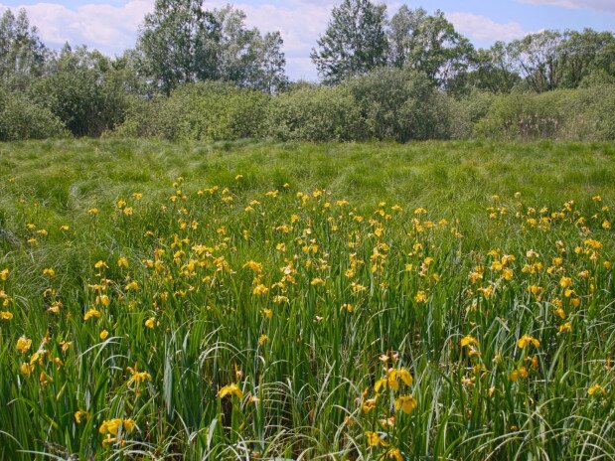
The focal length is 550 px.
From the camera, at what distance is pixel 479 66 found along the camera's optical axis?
47031 mm

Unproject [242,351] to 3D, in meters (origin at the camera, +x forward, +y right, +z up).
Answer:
(2.35, -0.28, -0.52)

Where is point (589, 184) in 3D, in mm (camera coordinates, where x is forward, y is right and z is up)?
(7564, 3898, 638)

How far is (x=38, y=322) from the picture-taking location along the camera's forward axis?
2.47 m

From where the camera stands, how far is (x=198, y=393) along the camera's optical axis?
2061 mm

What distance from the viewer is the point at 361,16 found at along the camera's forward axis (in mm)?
37806

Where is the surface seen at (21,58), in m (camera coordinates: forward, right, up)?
(40.48, -20.92, 12.60)

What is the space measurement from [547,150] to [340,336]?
11.2 meters

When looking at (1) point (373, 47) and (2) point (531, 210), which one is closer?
(2) point (531, 210)

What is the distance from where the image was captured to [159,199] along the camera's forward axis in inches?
229

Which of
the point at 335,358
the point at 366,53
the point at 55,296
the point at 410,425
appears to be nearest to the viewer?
the point at 410,425

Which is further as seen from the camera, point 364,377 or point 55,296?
point 55,296

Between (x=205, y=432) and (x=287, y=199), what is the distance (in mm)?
4397

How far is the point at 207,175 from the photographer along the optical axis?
7.91 meters

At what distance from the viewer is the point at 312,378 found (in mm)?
2262

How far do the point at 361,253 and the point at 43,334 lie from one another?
2021 mm

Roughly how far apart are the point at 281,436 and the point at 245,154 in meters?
8.82

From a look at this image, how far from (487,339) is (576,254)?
1683 millimetres

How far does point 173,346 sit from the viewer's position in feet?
7.43

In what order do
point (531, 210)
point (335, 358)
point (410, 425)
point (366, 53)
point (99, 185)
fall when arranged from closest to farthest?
point (410, 425), point (335, 358), point (531, 210), point (99, 185), point (366, 53)

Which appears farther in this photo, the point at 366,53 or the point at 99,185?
the point at 366,53

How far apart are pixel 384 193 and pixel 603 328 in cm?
439

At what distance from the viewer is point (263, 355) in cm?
249
